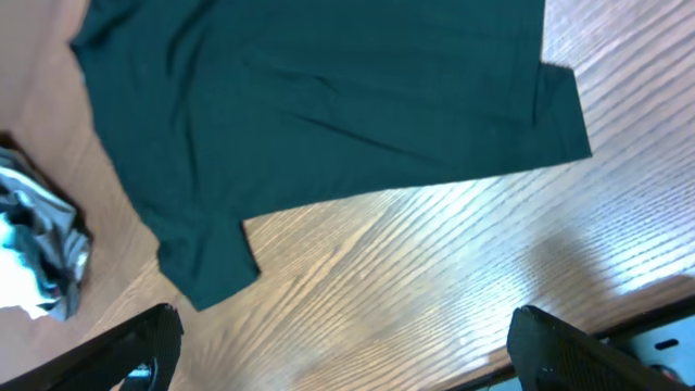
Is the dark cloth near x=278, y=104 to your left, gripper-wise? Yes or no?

yes

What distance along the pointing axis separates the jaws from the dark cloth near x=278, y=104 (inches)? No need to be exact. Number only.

13

